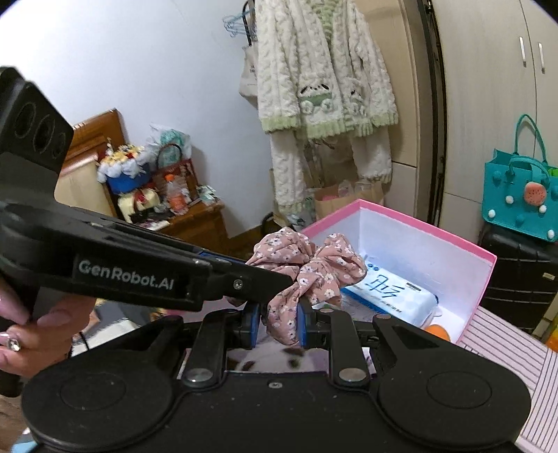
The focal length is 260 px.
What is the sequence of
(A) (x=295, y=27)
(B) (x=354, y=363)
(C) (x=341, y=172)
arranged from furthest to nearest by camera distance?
(C) (x=341, y=172) → (A) (x=295, y=27) → (B) (x=354, y=363)

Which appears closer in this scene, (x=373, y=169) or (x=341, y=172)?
(x=373, y=169)

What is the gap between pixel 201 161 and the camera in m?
1.325

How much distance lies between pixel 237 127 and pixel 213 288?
1411mm

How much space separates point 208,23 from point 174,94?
44.8 cm

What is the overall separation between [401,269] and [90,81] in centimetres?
142.4

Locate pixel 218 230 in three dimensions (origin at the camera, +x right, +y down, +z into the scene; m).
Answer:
(-0.247, -0.054, 1.127)

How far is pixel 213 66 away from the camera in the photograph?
1116mm

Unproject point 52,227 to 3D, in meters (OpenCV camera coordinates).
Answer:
(-0.072, -0.005, 0.061)

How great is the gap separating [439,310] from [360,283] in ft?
0.389

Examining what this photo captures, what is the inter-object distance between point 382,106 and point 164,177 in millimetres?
993

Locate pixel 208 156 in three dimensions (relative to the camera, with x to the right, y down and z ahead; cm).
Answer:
(-35.8, -46.6, 133.0)

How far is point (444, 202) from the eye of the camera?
882mm

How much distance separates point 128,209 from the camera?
1015 mm

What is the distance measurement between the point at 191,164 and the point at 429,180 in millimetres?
1161

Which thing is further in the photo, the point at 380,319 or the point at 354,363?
the point at 380,319

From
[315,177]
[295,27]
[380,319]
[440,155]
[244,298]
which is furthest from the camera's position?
[315,177]

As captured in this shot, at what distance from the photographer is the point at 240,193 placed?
1.526 metres

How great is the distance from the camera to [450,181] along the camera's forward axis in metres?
0.819

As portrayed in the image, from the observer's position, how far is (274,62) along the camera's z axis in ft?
2.285

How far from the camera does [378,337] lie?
83 millimetres

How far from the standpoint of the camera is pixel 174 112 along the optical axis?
113.5 centimetres

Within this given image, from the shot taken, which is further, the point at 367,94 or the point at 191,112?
the point at 191,112
